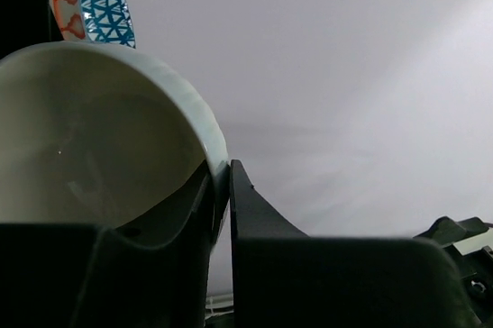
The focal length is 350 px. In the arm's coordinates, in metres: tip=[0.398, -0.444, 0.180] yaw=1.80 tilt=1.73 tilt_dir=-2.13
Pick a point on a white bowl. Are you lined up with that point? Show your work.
White bowl: at (83, 132)
Going straight down, the gripper lands at: (12, 209)
Error right in the image ≈ -0.025 m (as if seen from straight overhead; perspective puts the point's pixel right of the landing spot)
Error up in the image ≈ 0.014 m
Image right, in the arm's axes = (cos(yaw), sin(yaw)) = (cos(1.80), sin(1.80)) = (-0.227, 0.974)
Image up, in the arm's axes = (-sin(yaw), cos(yaw)) = (-0.974, -0.227)
Move = error right × image right + error up × image up = -0.025 × (-0.227, 0.974) + 0.014 × (-0.974, -0.227) = (-0.008, -0.028) m
Target = tip + move = (0.398, -0.444) + (-0.008, -0.028) = (0.390, -0.472) m
Distance to move = √((-0.008)² + (-0.028)²) = 0.029 m
Lined up (within 0.02 m)? 0.029 ≥ 0.02, so no
